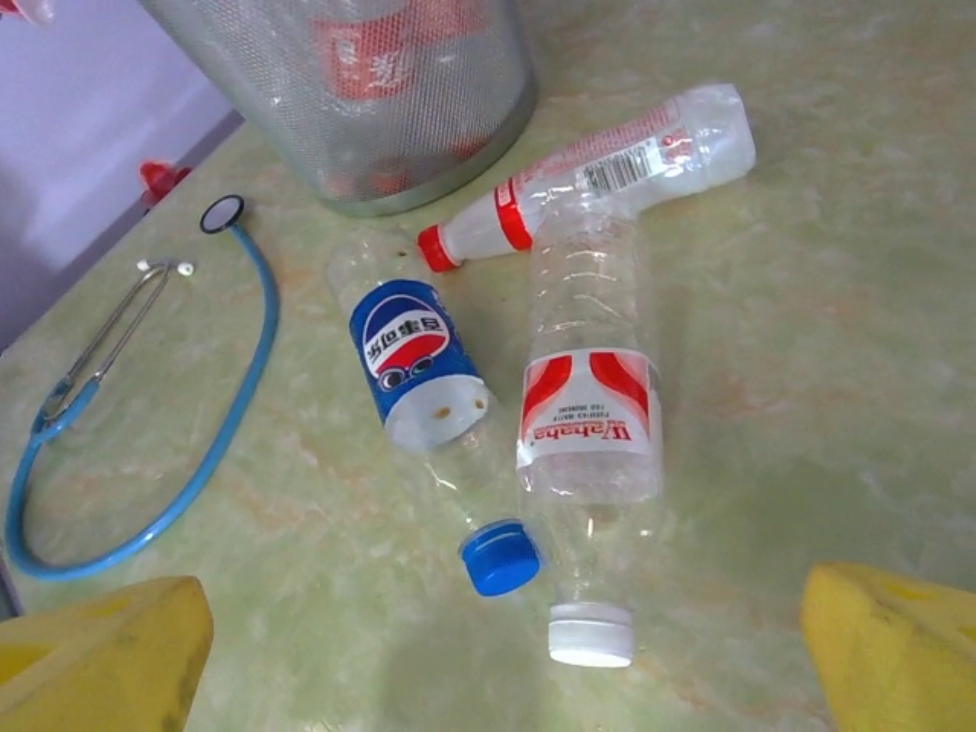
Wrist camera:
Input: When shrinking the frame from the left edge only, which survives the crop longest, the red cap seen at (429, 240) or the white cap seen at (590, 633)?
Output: the white cap
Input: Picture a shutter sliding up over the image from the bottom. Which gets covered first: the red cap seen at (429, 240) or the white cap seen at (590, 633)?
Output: the white cap
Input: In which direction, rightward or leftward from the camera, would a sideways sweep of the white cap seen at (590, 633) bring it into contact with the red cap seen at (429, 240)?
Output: leftward
